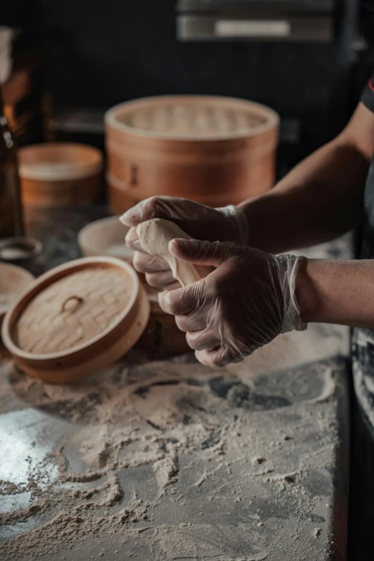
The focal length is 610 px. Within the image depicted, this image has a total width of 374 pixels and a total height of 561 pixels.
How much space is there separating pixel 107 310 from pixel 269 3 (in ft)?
5.86

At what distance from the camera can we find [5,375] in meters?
1.59

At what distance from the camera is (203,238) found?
1.45 meters

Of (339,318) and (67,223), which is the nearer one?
(339,318)

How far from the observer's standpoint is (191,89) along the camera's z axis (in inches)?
116

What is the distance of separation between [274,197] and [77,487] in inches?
32.2

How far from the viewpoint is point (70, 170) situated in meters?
2.68

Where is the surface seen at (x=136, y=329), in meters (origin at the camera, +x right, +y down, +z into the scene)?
(-0.13, 0.12, 1.53)

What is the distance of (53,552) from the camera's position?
1.06 metres

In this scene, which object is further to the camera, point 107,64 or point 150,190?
point 107,64

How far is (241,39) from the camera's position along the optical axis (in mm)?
2773

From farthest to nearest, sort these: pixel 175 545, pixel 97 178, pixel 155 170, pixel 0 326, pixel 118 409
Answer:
pixel 97 178
pixel 155 170
pixel 0 326
pixel 118 409
pixel 175 545

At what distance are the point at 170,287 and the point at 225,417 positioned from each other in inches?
13.1

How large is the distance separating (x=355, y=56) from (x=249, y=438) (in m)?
2.15

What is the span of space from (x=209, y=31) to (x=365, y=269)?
1970mm

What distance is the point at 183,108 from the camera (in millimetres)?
2674

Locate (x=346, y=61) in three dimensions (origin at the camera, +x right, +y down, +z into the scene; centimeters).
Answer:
(73, -100, 277)

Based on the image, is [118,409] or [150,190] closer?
[118,409]

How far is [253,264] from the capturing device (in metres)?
1.18

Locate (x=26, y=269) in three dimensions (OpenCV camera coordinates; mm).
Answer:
(-560, -40, 2117)

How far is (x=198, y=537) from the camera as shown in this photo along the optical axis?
1.10m

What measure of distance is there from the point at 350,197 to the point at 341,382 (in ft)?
1.60

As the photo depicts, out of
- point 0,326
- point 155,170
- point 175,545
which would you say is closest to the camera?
point 175,545
